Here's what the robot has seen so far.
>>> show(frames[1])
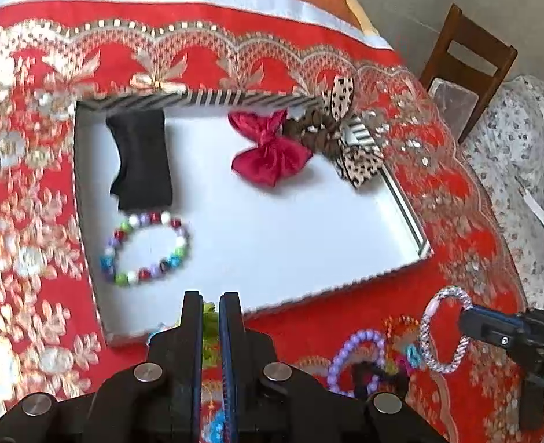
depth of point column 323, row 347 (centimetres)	30
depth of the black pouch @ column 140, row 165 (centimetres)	28
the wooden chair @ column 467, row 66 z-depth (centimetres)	99
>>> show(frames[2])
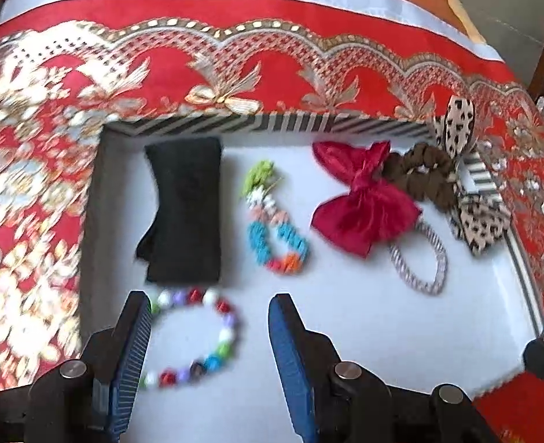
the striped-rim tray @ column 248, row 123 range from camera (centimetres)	26
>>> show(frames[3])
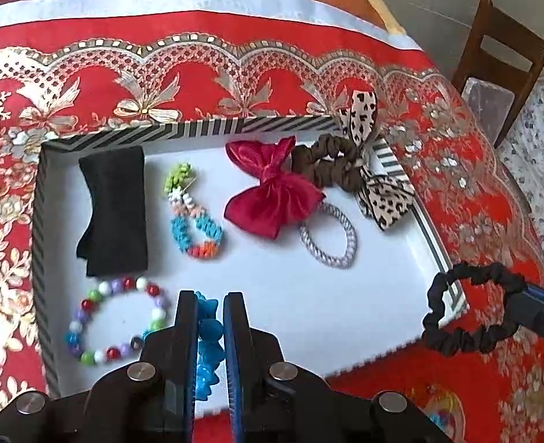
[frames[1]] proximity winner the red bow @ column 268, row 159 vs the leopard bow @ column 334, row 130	red bow
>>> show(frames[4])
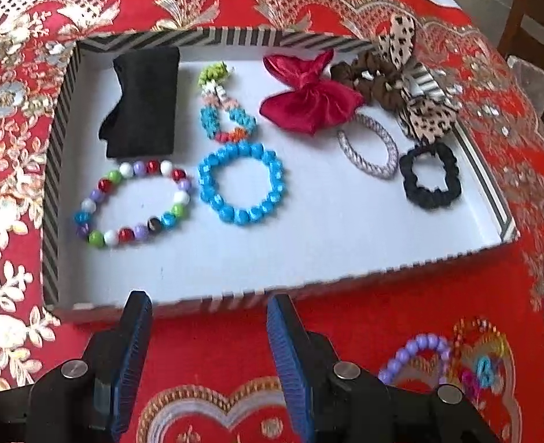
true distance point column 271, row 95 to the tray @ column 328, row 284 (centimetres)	16
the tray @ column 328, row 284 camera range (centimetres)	18
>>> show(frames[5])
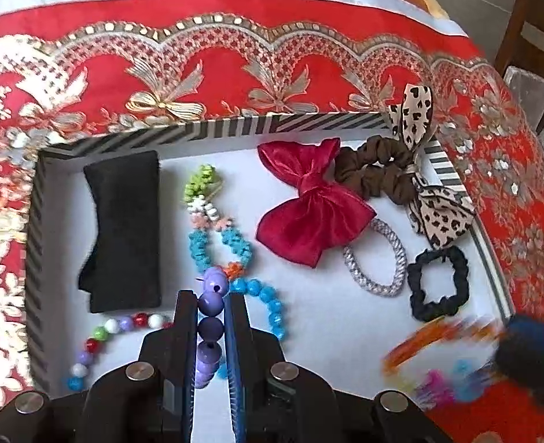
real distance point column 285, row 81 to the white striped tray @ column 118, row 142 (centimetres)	18
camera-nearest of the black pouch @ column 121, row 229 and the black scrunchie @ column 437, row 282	black pouch
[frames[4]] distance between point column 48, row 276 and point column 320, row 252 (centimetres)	16
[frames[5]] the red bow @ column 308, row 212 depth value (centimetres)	25
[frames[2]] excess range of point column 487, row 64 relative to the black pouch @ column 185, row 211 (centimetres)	22
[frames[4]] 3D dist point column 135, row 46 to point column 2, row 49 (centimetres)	17
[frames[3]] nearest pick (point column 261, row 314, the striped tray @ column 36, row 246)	striped tray @ column 36, row 246
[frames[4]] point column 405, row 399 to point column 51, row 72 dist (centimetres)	35
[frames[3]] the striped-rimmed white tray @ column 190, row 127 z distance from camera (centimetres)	30
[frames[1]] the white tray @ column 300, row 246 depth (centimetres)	34
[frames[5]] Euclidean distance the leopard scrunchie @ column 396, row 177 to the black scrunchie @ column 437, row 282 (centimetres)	9
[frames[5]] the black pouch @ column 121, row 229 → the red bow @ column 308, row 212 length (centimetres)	13
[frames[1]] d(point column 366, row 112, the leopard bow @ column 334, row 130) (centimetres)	14
